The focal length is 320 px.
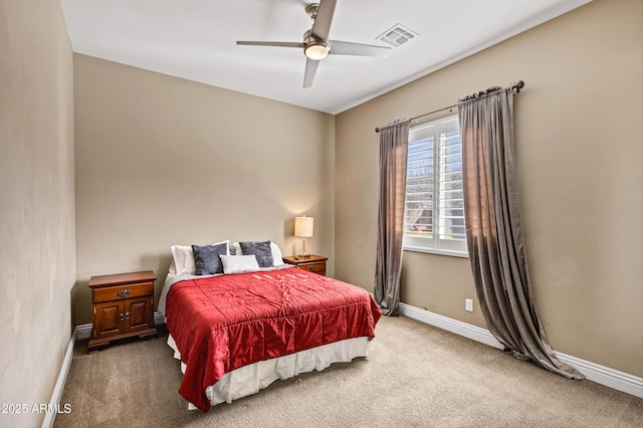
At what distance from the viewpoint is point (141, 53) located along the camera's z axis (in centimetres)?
341

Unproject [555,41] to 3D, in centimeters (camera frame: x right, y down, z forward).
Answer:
(203, -150, 275)

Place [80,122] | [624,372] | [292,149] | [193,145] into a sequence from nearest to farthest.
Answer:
[624,372] → [80,122] → [193,145] → [292,149]

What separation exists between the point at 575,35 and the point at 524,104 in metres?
0.60

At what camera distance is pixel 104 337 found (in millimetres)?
3090

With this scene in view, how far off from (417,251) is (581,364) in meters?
1.84

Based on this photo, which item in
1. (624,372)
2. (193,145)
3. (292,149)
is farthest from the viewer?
(292,149)

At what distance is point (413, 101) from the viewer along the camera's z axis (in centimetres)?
404

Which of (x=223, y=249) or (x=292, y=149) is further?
(x=292, y=149)

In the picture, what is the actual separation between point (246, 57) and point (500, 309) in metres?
3.69

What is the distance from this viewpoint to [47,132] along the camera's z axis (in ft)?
6.90

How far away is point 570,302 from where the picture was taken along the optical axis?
2.64 meters

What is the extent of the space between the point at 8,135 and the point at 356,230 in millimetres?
4130

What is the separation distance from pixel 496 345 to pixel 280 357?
216cm

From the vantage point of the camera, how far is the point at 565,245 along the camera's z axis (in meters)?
2.68

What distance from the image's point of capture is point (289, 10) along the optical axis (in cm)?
266

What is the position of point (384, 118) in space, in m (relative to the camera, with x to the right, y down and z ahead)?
(0.89, -1.36, 4.46)

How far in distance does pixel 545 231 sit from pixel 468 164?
0.95m

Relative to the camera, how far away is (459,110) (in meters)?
3.38

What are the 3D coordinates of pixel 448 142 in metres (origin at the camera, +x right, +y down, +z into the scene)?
(1.46, -0.83, 3.63)

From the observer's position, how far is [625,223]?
2.37 m

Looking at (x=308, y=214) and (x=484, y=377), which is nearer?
(x=484, y=377)
